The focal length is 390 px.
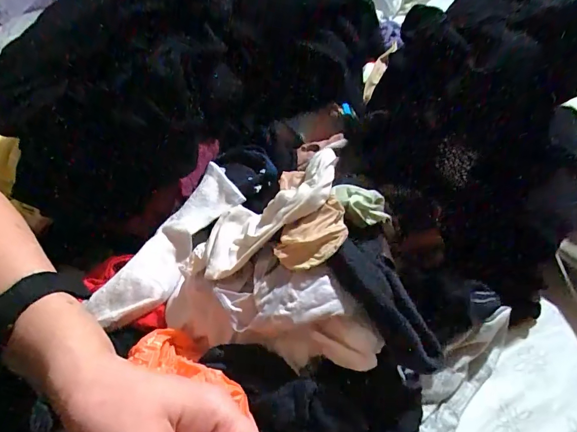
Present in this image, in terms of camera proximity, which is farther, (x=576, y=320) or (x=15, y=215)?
(x=576, y=320)

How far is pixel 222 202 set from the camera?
402 millimetres

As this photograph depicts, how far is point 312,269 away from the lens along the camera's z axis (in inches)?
12.56

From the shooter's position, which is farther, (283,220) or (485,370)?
(485,370)

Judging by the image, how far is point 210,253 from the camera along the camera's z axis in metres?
0.346

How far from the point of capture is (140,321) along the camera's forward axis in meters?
0.362

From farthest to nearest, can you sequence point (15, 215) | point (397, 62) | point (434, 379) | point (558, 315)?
point (397, 62) > point (558, 315) > point (434, 379) > point (15, 215)

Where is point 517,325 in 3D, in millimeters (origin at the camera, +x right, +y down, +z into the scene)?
(240, 115, 418)

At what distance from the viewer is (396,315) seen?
31.8 centimetres

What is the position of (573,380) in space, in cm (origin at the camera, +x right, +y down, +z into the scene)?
(27.1, 15.7, 38.2)

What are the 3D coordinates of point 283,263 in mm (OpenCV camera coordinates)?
(-4, 40, 318)

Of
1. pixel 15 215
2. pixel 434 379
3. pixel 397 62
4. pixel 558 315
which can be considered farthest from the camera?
pixel 397 62

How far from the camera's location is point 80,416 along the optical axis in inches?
7.58

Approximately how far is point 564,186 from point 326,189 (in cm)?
27.2

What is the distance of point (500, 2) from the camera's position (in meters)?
0.380

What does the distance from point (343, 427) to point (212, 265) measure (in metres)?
0.177

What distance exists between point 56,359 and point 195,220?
0.194m

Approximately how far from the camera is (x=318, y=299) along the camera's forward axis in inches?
12.46

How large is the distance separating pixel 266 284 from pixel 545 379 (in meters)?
0.290

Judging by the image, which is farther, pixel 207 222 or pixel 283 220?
pixel 207 222

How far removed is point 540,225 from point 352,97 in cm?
30.7

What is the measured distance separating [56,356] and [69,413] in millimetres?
38

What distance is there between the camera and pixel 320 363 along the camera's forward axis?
0.338m
